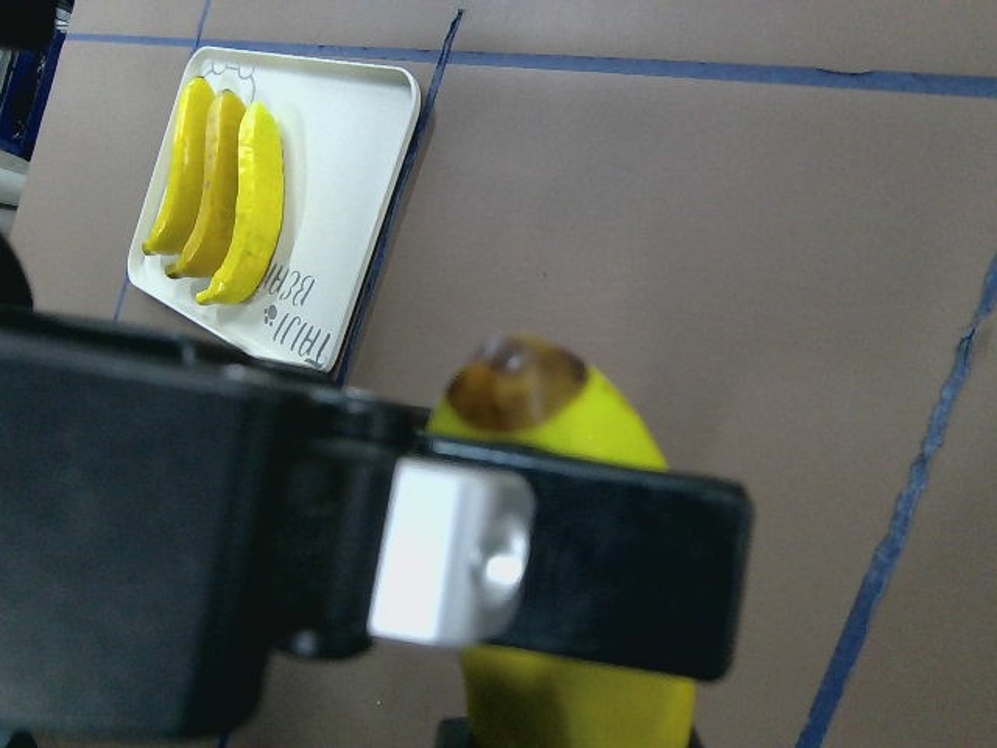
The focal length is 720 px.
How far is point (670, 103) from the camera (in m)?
0.431
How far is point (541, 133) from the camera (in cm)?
48.8
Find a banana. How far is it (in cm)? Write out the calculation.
Position in the image: (181, 198)
Endpoints: (164, 253), (206, 82)
Size in pixels = √((206 − 164)² + (253 − 82)²) = 176 px
True size ≈ 17.9 cm
Depth = focal length × true size / size in pixels = 720 × 17.9 / 176 = 73.2 cm
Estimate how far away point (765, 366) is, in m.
0.376
